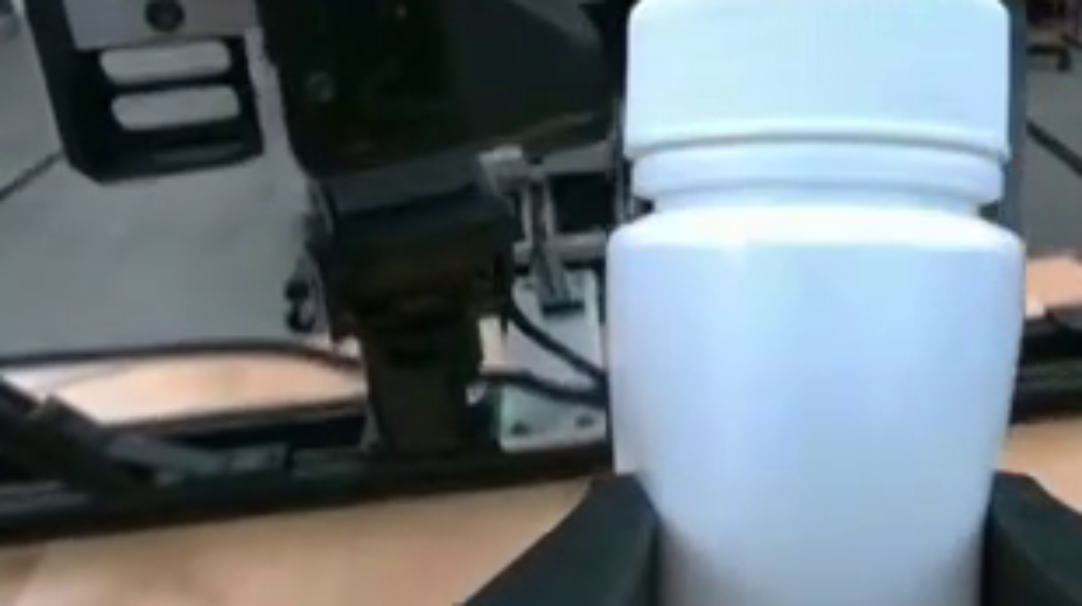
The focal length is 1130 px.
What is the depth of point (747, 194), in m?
0.095
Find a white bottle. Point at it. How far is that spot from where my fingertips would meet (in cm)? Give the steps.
Where the fingertips would meet: pixel (804, 519), depth ≈ 10.9 cm
White bottle: pixel (817, 274), depth ≈ 9.0 cm
Ahead = object depth - fingertip depth = 9.0 - 10.9 = -1.9 cm
Right of the fingertips ≈ -0.1 cm
Down from the fingertips ≈ -2.3 cm
Straight-line distance = √(ahead² + right² + down²) = √((-1.9)² + (-0.1)² + (-2.3)²) = 3.0 cm
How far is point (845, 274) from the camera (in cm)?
9.0
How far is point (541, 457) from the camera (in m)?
0.523
